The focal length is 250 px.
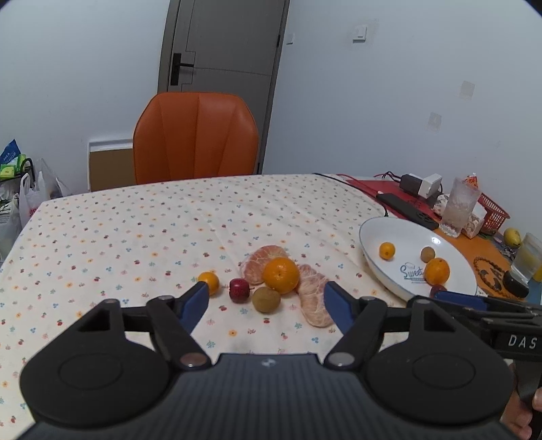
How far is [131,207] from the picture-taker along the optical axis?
374 millimetres

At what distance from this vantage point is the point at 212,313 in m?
0.23

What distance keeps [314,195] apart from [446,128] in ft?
2.24

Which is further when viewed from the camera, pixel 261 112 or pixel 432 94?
pixel 261 112

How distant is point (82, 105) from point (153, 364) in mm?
1860

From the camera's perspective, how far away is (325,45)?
1.19m

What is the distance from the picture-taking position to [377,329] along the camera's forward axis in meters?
0.07

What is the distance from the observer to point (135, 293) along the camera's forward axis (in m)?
0.23

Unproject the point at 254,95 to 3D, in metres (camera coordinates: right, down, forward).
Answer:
(-0.104, -0.995, 1.730)

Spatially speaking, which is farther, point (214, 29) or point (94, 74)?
point (214, 29)

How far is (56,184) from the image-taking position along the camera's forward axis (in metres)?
1.18

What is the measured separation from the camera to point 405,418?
0.113 ft

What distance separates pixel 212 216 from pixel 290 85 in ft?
5.05

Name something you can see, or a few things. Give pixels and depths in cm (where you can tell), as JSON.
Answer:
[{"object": "small orange fruit", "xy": [387, 250], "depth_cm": 33.3}, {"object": "red fruit", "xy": [437, 289]}, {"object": "worktop", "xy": [118, 237], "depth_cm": 30.5}, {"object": "larger orange", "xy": [280, 274], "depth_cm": 25.5}, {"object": "brown fruit", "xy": [266, 299], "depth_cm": 23.4}, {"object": "white plate", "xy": [372, 233], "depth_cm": 36.1}]

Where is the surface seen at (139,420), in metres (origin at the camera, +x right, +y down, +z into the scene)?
(-0.025, 0.039, 0.034)

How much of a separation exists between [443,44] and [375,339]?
1123mm

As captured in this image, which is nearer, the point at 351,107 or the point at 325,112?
the point at 351,107

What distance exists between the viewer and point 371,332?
7.2cm
